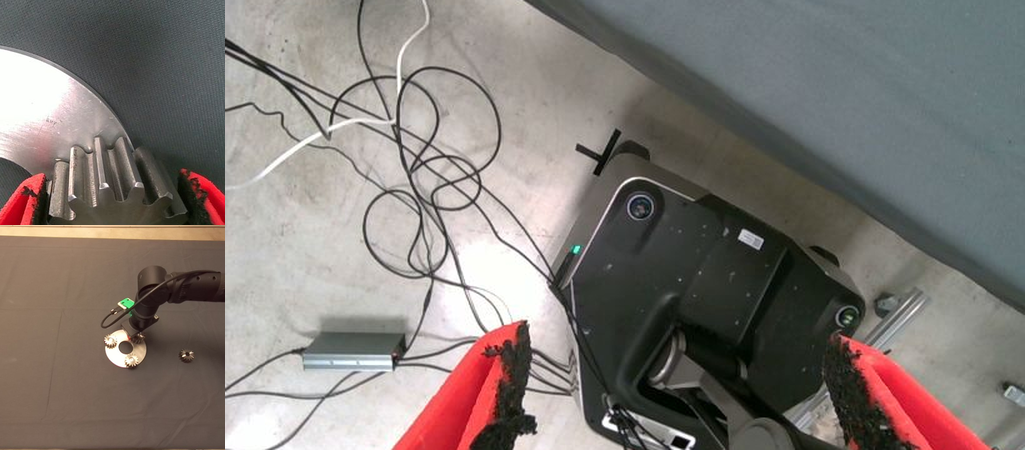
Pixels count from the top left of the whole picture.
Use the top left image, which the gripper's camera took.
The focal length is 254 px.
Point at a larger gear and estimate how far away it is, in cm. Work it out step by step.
Location: (108, 204)
Opposite edges: (49, 204), (183, 204)
Span in pixels = 183 - 49 = 134 px
Real span ≈ 4.2 cm
Depth = focal length · real span / span in pixels = 254 · 4.2 / 134 = 8.0 cm
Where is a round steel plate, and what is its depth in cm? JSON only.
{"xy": [8, 115], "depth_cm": 9.8}
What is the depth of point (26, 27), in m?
0.092
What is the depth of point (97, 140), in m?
0.101
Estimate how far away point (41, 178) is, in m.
0.089
